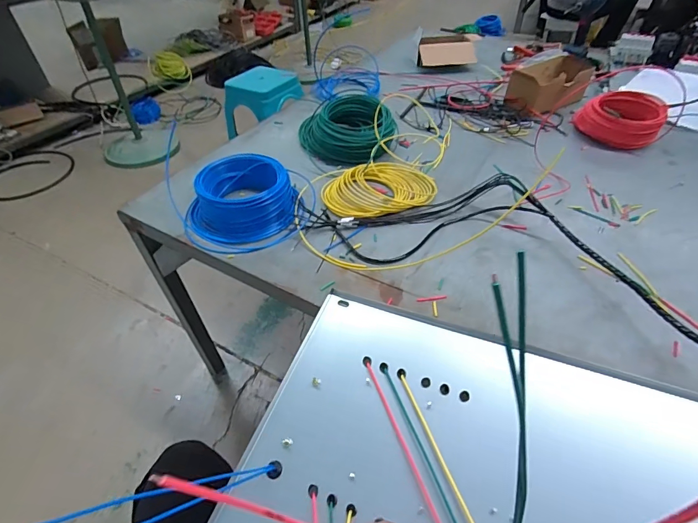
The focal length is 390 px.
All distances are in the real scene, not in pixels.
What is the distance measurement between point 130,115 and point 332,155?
187.2 centimetres

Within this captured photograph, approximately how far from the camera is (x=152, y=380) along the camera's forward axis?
4.055ft

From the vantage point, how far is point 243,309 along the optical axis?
141.5 cm

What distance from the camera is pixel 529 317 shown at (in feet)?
1.869

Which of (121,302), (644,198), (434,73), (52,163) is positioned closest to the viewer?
(644,198)

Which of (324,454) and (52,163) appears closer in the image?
(324,454)

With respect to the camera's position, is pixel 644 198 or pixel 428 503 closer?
pixel 428 503

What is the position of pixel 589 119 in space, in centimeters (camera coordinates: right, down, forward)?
(57.7, -34.2, 94.2)

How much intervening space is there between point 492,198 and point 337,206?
29.4cm

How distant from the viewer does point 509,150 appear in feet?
2.957

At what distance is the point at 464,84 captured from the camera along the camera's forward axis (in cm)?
110.3

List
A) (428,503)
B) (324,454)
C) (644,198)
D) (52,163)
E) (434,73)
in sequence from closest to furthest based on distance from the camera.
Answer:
(428,503) → (324,454) → (644,198) → (434,73) → (52,163)

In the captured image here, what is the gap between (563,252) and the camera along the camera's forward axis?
673 mm

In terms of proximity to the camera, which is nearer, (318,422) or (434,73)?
(318,422)

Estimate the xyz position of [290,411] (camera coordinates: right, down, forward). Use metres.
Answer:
(-0.078, 0.200, 0.521)

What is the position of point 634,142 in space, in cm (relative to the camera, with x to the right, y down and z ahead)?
(64.9, -27.1, 89.1)

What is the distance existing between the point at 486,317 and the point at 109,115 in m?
2.670

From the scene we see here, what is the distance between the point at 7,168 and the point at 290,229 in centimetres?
224.7

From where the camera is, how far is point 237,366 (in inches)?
48.92

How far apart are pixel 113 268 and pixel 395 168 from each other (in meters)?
1.206

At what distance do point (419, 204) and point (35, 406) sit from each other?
1397mm

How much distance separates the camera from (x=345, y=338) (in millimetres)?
568

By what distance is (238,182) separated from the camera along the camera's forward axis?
808mm
